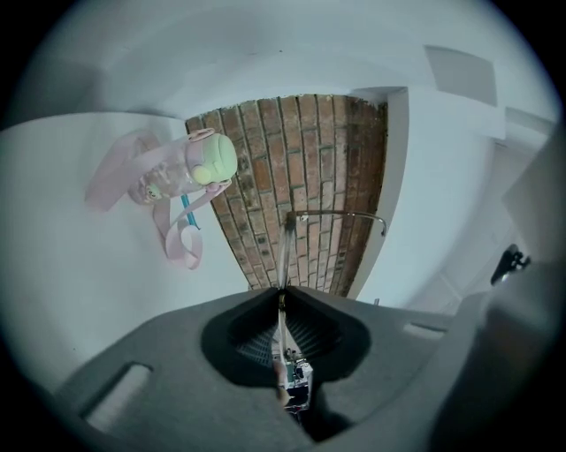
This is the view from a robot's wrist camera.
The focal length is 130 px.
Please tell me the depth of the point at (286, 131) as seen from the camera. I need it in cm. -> 37.0 centimetres, roughly.
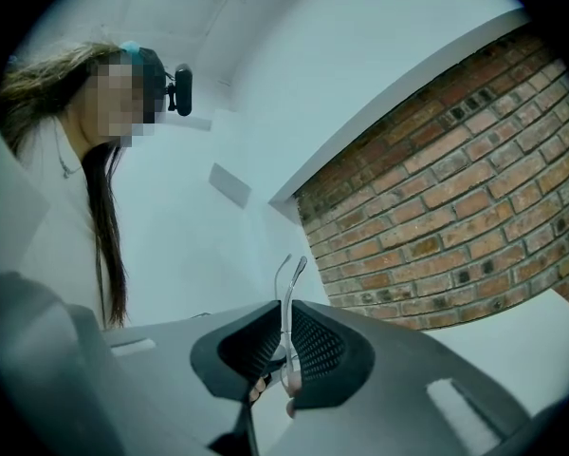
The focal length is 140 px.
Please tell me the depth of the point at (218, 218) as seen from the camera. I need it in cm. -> 57.7 centimetres, roughly.
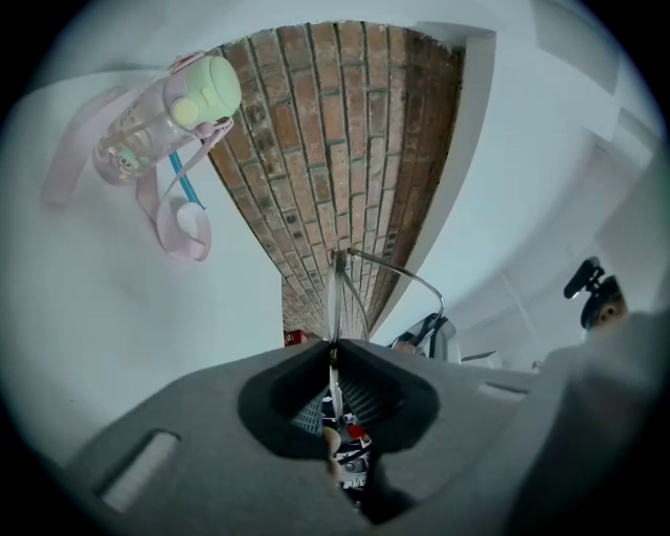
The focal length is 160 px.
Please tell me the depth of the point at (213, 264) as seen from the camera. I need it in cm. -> 29.1 centimetres, roughly.
